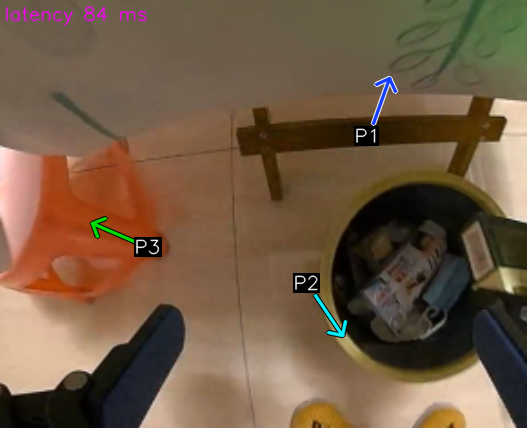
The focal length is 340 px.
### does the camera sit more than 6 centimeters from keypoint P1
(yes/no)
Yes

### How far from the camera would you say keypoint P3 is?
Approx. 45.6 centimeters

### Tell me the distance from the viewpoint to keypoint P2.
Approx. 33.8 centimeters

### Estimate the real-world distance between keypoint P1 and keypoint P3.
Approx. 45.9 centimeters

